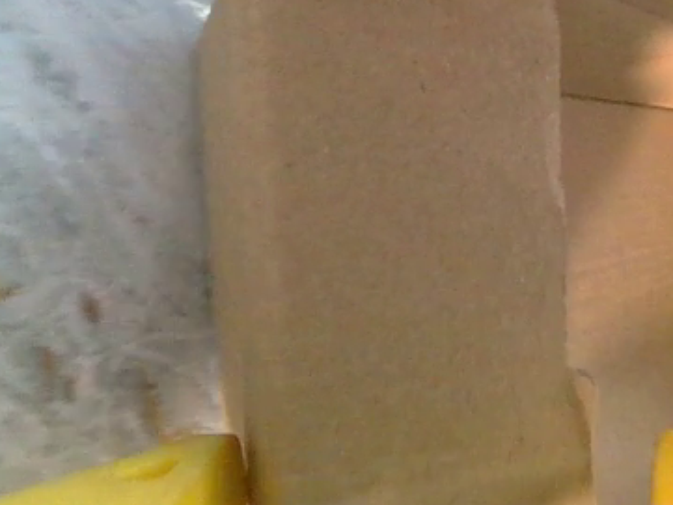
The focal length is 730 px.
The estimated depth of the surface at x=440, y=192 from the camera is 7.9 cm.
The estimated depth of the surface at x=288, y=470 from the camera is 7.9 cm.
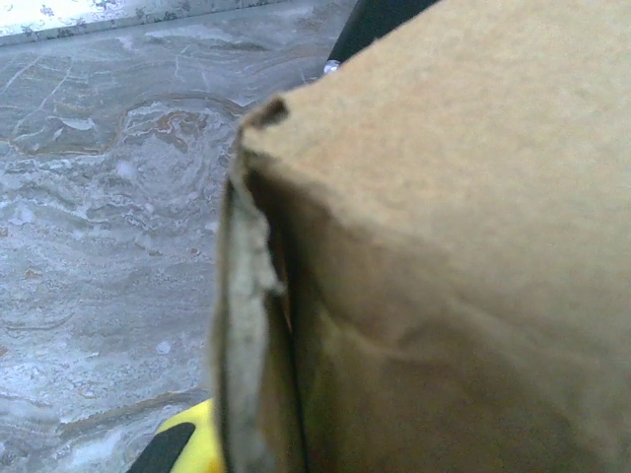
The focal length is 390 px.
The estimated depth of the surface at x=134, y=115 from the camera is 38.7 cm.
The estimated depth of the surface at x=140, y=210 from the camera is 35.2 cm.
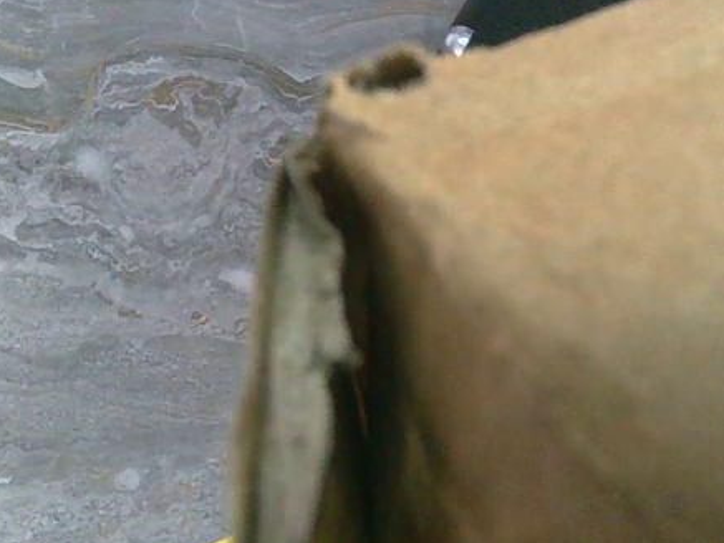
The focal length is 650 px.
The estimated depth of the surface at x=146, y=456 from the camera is 31.2 cm.
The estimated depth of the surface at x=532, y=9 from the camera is 38.7 cm.
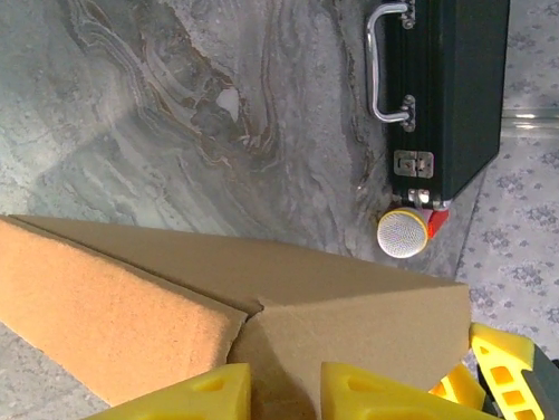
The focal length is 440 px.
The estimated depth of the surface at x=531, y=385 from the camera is 23.1 cm.
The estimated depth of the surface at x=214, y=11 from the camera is 26.1 cm.
